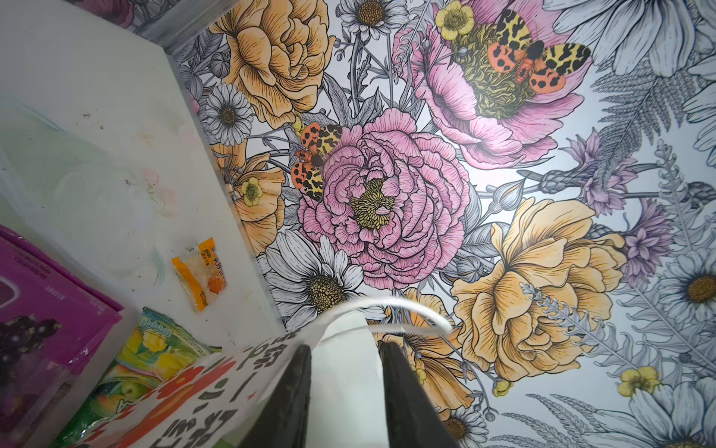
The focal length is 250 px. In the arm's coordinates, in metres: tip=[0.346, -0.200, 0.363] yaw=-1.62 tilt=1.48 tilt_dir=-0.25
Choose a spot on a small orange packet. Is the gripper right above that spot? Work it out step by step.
Small orange packet: at (201, 271)
Spot straight below the gripper: left of the image
Error right in the image ≈ 0.117 m
Error up in the image ≈ 0.231 m
Image right, in the arm's axes = (cos(yaw), sin(yaw)) = (cos(-1.62), sin(-1.62)) = (-0.049, -0.999)
Image up, in the arm's axes = (-sin(yaw), cos(yaw)) = (0.999, -0.049)
Move = error right × image right + error up × image up = 0.117 × (-0.049, -0.999) + 0.231 × (0.999, -0.049) = (0.225, -0.128) m
New position = tip + move = (0.346, -0.200) + (0.225, -0.128) = (0.571, -0.328) m
Distance to move = √(0.225² + (-0.128)²) = 0.259 m
Lined up (within 0.02 m)? 0.259 ≥ 0.02, so no
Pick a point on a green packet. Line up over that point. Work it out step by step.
Green packet: at (155, 357)
Spot straight below the gripper: left of the image
Error right in the image ≈ 0.112 m
Error up in the image ≈ 0.101 m
Image right, in the arm's axes = (cos(yaw), sin(yaw)) = (cos(-1.62), sin(-1.62)) = (-0.049, -0.999)
Image up, in the arm's axes = (-sin(yaw), cos(yaw)) = (0.999, -0.049)
Move = error right × image right + error up × image up = 0.112 × (-0.049, -0.999) + 0.101 × (0.999, -0.049) = (0.095, -0.117) m
New position = tip + move = (0.346, -0.200) + (0.095, -0.117) = (0.441, -0.317) m
Distance to move = √(0.095² + (-0.117)²) = 0.151 m
Lined up before the move (within 0.02 m)? 0.151 ≥ 0.02, so no
